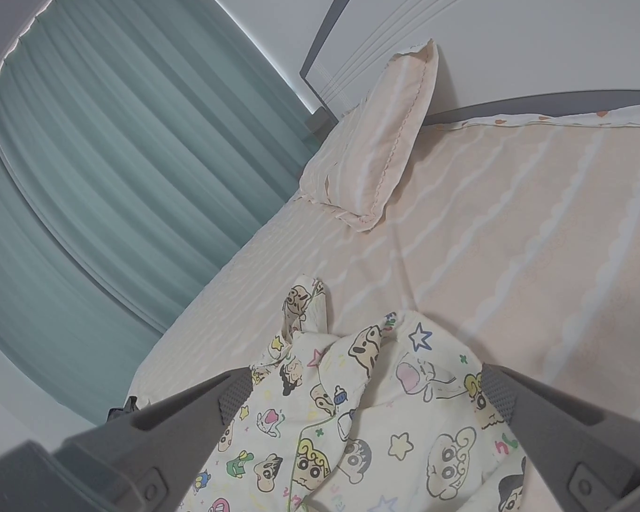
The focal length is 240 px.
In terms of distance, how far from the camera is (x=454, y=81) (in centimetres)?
41.3

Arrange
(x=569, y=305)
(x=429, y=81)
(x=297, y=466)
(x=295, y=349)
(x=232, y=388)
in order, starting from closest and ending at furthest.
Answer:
(x=232, y=388) < (x=569, y=305) < (x=297, y=466) < (x=295, y=349) < (x=429, y=81)

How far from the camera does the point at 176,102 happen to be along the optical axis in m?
1.204

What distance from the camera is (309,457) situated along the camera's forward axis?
0.191 meters

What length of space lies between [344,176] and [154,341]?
6.051 feet

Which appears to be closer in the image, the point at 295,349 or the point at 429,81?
the point at 295,349

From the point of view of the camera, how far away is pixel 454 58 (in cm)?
36.3

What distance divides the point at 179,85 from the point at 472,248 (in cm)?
171.0

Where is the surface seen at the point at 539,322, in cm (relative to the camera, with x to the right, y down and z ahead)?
(17.1, 5.5, 14.0)

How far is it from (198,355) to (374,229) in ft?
1.936

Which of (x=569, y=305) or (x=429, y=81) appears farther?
(x=429, y=81)

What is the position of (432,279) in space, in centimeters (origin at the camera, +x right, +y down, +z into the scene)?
(12.7, 2.7, 25.6)

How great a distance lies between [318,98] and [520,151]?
1.113 m

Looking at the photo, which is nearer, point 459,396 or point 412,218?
point 459,396

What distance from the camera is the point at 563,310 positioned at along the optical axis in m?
0.129

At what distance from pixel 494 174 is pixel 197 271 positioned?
1652mm

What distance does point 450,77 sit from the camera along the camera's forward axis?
410 mm

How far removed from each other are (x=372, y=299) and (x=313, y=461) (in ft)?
0.636

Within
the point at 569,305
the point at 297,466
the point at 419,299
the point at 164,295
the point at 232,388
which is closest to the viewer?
the point at 232,388

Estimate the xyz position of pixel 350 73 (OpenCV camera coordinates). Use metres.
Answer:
(0.088, -0.634, 0.716)

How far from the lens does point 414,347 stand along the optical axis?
19.1cm

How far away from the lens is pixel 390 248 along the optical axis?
35.2cm

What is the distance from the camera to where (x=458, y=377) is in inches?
5.84
